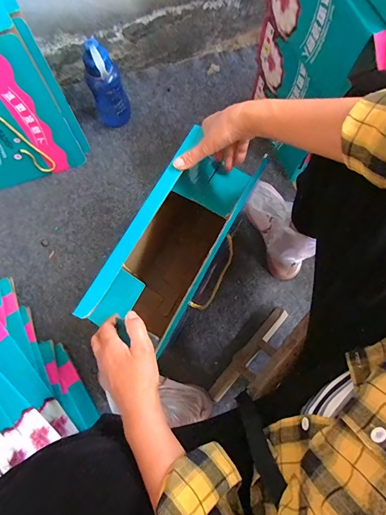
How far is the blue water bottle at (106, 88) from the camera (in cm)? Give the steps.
Edges: (89, 37), (121, 126)
Actual span ≈ 22.8 cm
Span in pixels = √((121 − 89)² + (126 − 37)²) = 95 px
Focal length ≈ 320 px
Depth = focal length × actual span ÷ span in pixels = 320 × 22.8 ÷ 95 = 76.8 cm
